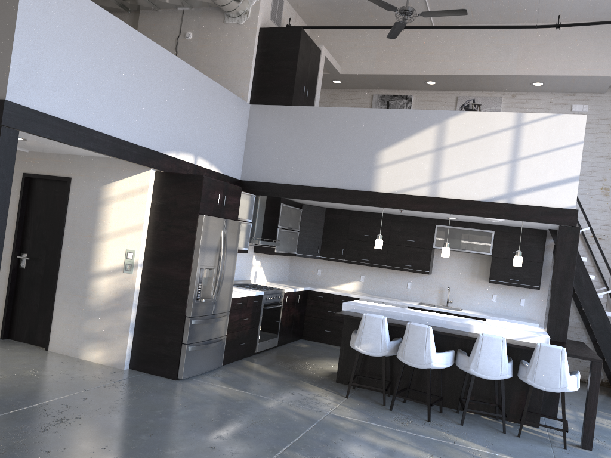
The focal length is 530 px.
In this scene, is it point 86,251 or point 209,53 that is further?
point 209,53

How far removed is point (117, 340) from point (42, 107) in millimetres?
2626

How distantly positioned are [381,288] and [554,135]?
3.95 metres

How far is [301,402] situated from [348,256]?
3.98 metres

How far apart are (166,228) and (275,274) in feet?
12.1

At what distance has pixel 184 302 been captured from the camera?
18.3ft

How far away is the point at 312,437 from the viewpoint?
14.6ft

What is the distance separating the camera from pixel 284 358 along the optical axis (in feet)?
23.9

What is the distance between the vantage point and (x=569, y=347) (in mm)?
5603

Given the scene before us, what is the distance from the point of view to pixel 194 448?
390 centimetres

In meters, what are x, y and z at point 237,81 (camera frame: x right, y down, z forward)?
(-0.99, -2.26, 7.69)

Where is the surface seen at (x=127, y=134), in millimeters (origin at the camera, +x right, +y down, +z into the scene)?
(-1785, -1033, 5321)

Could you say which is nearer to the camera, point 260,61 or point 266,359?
point 266,359

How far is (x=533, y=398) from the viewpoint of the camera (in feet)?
18.3

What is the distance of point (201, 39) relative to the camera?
7.95 m

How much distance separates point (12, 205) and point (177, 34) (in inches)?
141

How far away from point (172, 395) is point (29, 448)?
1.63 m

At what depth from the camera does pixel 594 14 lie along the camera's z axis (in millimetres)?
7612

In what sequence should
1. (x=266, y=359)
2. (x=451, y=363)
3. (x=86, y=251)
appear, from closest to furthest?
(x=451, y=363) < (x=86, y=251) < (x=266, y=359)

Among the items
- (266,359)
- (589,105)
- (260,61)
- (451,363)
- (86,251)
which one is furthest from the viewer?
(589,105)

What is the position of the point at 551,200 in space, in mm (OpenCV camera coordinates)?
(2866, -432, 6161)

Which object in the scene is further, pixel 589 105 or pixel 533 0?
pixel 589 105

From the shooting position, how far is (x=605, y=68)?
7.74 meters
